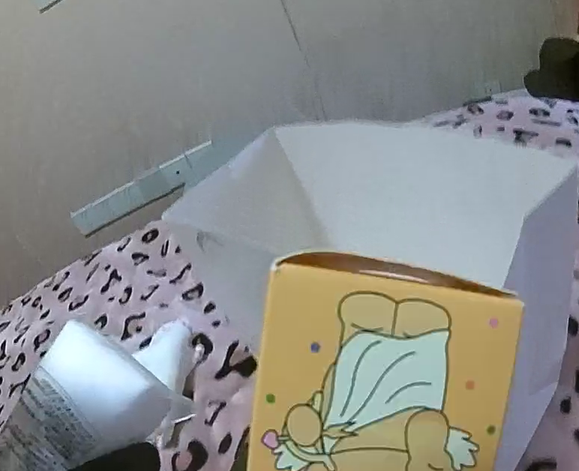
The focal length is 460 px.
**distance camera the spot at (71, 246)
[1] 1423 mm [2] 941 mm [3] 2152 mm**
[1] 1423 mm

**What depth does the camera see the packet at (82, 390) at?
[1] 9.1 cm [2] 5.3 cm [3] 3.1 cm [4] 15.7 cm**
[4] 15.7 cm

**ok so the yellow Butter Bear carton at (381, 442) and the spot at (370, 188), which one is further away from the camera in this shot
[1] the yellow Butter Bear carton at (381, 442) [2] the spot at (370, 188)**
[2] the spot at (370, 188)

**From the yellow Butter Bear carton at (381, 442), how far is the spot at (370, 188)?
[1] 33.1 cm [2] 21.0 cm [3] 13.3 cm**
[2] 21.0 cm

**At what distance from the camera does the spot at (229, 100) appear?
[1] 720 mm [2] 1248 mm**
[2] 1248 mm

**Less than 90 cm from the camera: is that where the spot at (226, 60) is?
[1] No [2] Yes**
[1] No

